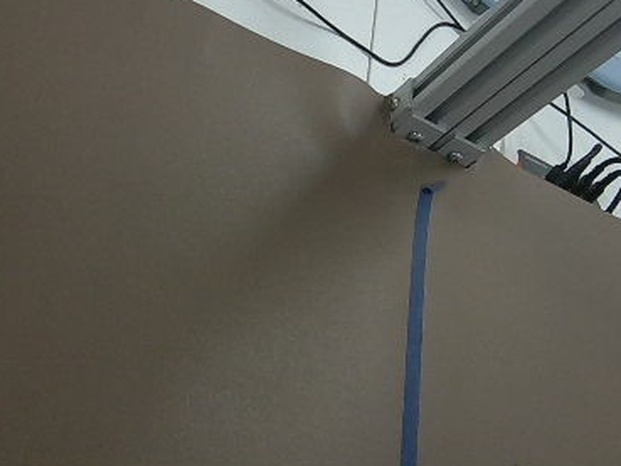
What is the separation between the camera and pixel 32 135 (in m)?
0.377

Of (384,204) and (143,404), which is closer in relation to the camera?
(143,404)

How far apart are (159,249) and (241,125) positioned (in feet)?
0.315

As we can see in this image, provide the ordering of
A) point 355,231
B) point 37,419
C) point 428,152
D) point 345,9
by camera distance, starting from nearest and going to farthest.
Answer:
point 37,419 → point 355,231 → point 428,152 → point 345,9

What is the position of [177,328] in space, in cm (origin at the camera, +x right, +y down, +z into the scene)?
(-6.2, 4.4, 37.2)

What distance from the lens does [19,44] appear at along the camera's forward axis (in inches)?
15.47

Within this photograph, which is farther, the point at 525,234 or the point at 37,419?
the point at 525,234

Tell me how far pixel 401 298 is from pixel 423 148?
11.0 centimetres

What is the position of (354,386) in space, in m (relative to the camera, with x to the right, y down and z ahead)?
(0.023, 0.079, 0.408)

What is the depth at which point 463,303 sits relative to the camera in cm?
47.1

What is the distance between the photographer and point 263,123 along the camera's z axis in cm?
45.1

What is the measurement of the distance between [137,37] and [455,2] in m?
0.458

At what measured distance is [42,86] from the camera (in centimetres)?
39.0

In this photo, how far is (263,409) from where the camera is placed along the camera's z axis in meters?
0.377

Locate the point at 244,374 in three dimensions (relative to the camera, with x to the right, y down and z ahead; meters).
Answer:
(-0.031, 0.067, 0.380)

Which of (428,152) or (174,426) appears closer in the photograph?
(174,426)

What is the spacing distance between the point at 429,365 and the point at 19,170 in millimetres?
236

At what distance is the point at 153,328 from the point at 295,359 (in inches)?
2.89

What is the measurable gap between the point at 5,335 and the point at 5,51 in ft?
0.473

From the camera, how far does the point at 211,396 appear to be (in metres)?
0.367

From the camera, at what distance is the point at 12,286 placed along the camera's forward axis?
34.3 centimetres

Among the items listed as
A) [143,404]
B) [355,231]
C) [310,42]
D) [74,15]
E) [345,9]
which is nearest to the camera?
[143,404]

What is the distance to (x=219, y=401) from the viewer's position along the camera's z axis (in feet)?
1.206
